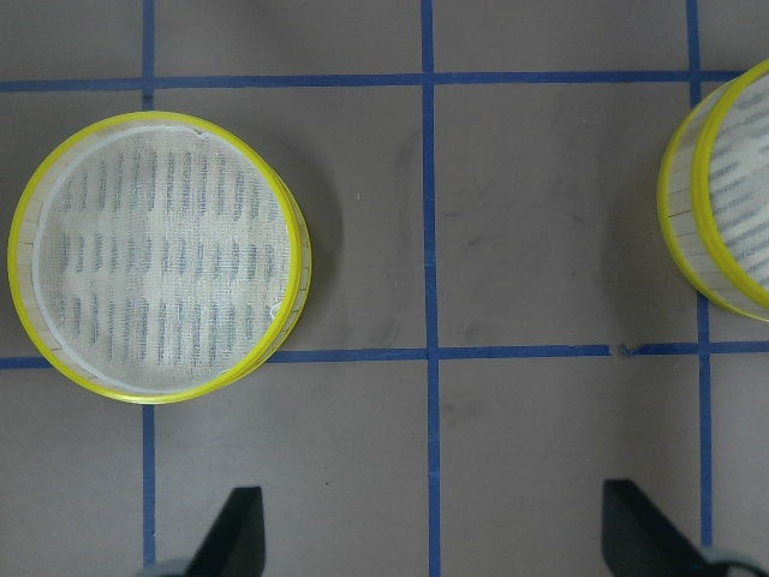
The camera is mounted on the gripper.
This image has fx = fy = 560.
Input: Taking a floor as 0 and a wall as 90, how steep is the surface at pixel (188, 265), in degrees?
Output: 2°
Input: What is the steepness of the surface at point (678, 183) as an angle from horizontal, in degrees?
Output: 89°
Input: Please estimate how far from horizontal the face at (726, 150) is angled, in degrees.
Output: 3°
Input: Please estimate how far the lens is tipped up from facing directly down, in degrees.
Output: 1°
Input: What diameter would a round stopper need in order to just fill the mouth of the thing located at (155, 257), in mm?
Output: 208 millimetres
